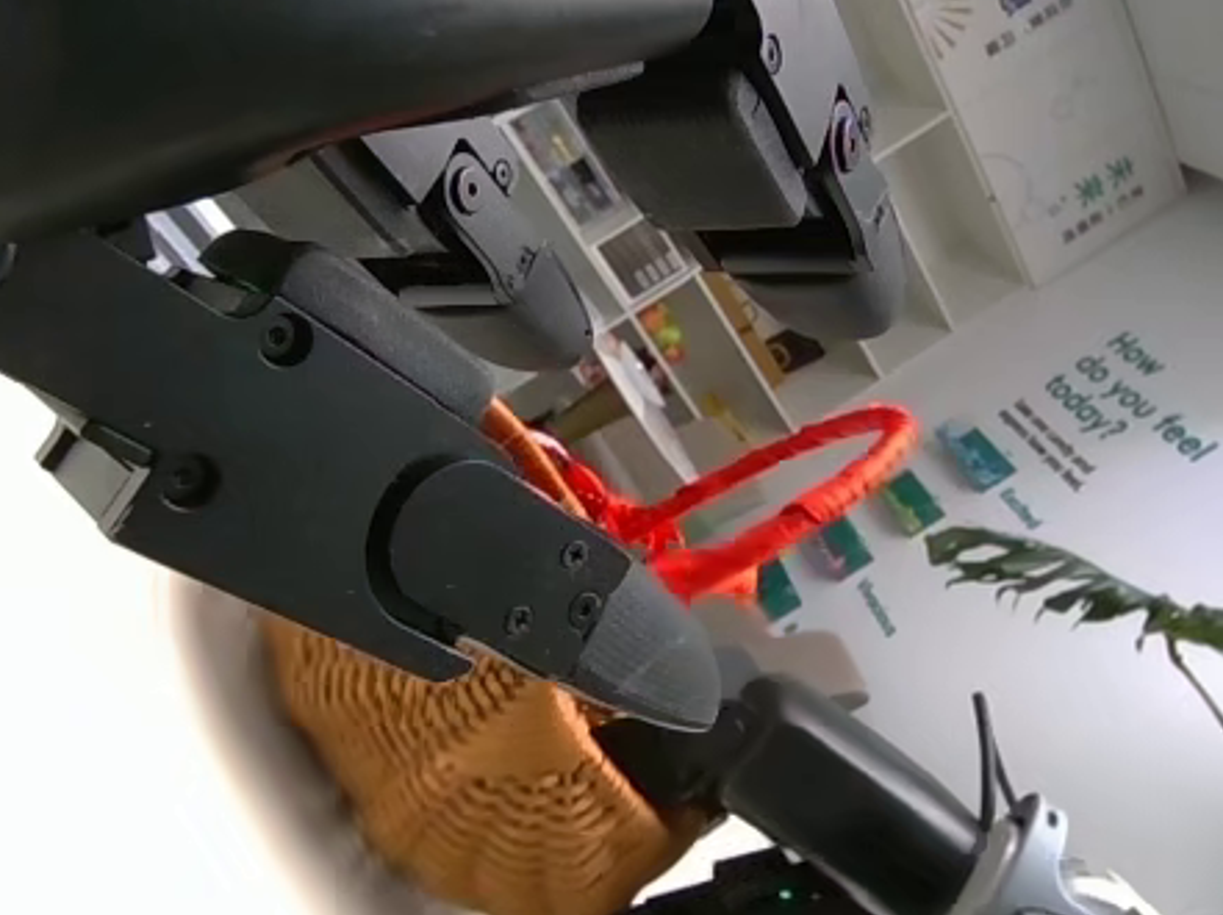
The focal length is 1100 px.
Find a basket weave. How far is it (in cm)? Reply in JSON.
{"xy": [478, 783], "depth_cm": 31.5}
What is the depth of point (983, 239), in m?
4.23
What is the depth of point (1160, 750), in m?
2.70
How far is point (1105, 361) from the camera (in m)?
3.72
